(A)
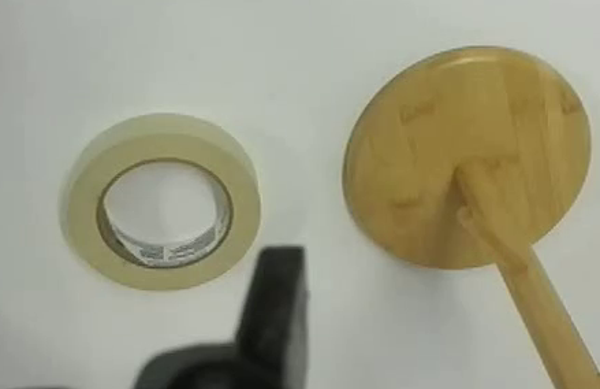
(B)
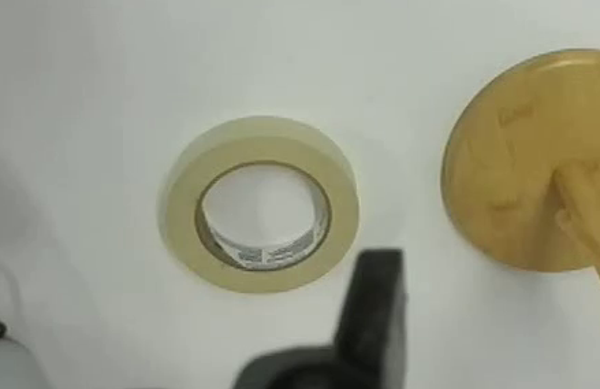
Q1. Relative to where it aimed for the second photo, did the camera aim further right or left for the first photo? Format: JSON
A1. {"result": "right"}

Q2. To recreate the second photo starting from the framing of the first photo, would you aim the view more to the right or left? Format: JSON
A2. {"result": "left"}

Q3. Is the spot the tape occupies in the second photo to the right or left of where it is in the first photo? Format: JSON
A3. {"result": "right"}

